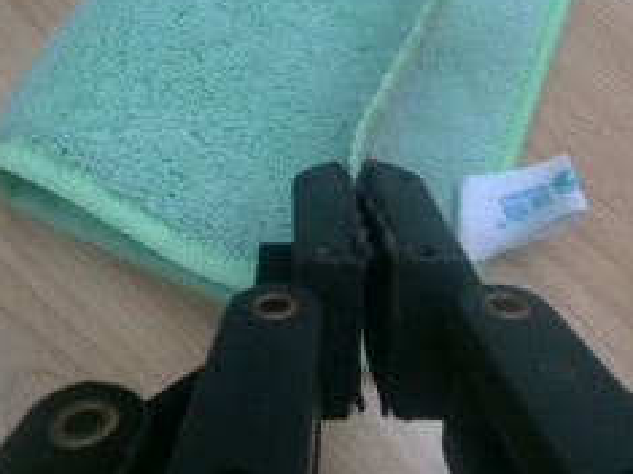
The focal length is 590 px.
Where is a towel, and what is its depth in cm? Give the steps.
Location: (316, 22)
Edge pixels: (22, 76), (542, 76)
Span in the image = 542 - 22 = 520 px
True span ≈ 14.8 cm
Depth = focal length × true span / span in the image = 590 × 14.8 / 520 = 16.8 cm
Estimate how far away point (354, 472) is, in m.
0.12
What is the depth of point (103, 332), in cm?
13.7
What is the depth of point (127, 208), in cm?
13.0
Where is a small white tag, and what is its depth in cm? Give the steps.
Location: (521, 203)
Edge pixels: (503, 172), (530, 240)
Span in the image = √((530 - 503)² + (240 - 172)²) = 73 px
True span ≈ 1.8 cm
Depth = focal length × true span / span in the image = 590 × 1.8 / 73 = 14.5 cm
